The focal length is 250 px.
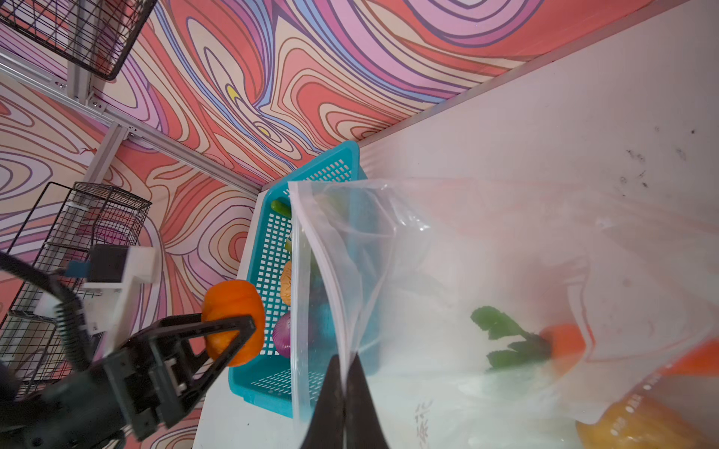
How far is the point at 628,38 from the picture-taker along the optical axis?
287 mm

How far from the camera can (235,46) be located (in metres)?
0.440

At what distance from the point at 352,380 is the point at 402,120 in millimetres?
513

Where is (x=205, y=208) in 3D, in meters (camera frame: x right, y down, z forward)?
(-0.425, -0.044, 0.769)

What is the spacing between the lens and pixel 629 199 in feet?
0.792

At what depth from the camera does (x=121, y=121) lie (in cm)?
62.7

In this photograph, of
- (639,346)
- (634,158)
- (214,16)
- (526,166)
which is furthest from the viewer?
(214,16)

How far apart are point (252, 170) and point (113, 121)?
0.335 meters

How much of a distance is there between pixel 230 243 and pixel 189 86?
428mm

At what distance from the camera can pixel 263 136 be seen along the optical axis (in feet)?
2.098

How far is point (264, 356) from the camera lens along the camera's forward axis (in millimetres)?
430

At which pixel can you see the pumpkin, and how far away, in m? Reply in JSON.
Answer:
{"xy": [233, 311], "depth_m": 0.251}

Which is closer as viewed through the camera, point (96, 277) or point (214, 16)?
point (96, 277)

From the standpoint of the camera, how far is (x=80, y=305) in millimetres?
203

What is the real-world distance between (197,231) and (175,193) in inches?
4.59

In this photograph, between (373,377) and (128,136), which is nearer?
(373,377)

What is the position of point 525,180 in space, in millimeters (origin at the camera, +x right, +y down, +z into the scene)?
(221, -50, 308)

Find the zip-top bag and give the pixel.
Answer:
(506, 253)

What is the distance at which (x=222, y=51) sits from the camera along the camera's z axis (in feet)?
1.483
